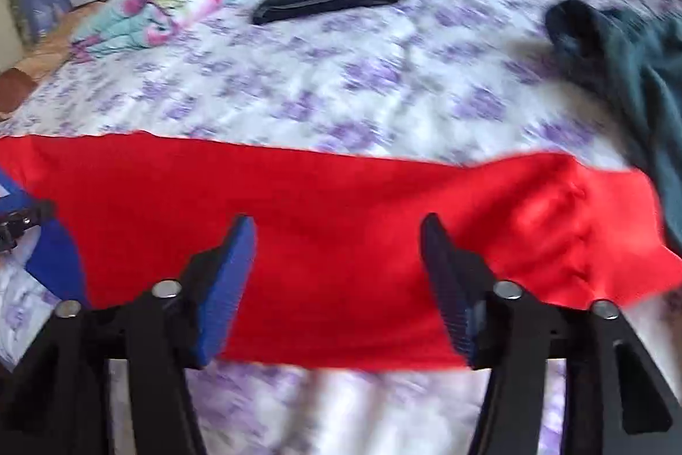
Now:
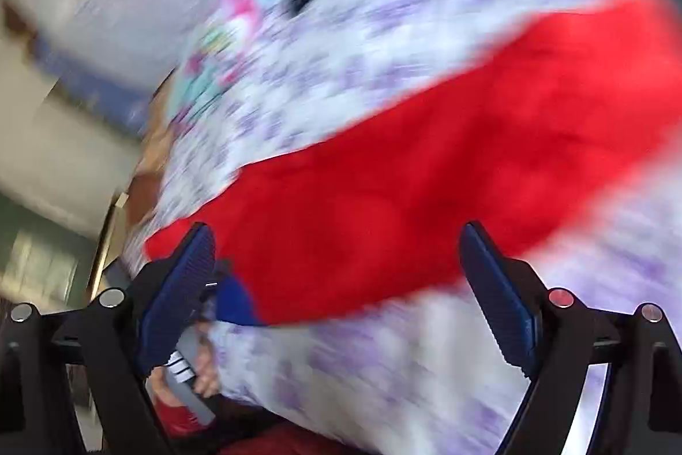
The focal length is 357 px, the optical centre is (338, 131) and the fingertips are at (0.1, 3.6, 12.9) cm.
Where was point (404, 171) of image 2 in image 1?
[346, 224]
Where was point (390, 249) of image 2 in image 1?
[306, 294]
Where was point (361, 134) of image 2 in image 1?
[299, 165]
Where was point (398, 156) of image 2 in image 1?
[342, 206]
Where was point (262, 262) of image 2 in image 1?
[113, 234]
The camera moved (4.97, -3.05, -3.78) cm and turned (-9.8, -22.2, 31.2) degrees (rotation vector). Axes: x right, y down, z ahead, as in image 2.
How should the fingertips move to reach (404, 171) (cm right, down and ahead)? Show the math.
Same point in image 1: (346, 224)
Lens distortion: small
Without the rotation = (346, 224) rotated by (9.8, 22.2, -31.2) degrees = (520, 112)
Disparity in x = 520 − 404 = 116 px
Pixels from centre = 520 − 338 = 182 px
Depth = (focal length × move right − pixels from centre × move ahead) / disparity = (357 × 4.97 − 182 × (-3.78)) / 116 = (1774.29 − (-687.96)) / 116 = 2462.25 / 116 = 21.2 cm
Right of the camera = (x − centre x) × depth / focal length = (404 − 338) × 21.2 / 357 = 3.9 cm
Down from the camera = (y − centre y) × depth / focal length = (171 − 131) × 21.2 / 357 = 2.4 cm
Offset = (right, down, depth) − fingertips = (3.9, 2.4, 21.2) − (0.1, 3.6, 12.9) = (3.8, -1.2, 8.3) cm
Between the fingers? no
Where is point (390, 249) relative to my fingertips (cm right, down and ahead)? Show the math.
Same point in image 1: (306, 294)
Lens distortion: small
Without the rotation = (306, 294) rotated by (9.8, 22.2, -31.2) degrees = (516, 193)
Disparity in x = 516 − 390 = 126 px
Pixels from centre = 516 − 338 = 178 px
Depth = (focal length × move right − pixels from centre × move ahead) / disparity = (357 × 4.97 − 178 × (-3.78)) / 126 = (1774.29 − (-672.84)) / 126 = 2447.13 / 126 = 19.4 cm
Right of the camera ≈ 2.9 cm
Down from the camera ≈ 6.7 cm
Offset = (right, down, depth) − fingertips = (2.9, 6.7, 19.4) − (0.1, 3.6, 12.9) = (2.8, 3.1, 6.5) cm
Between the fingers? no
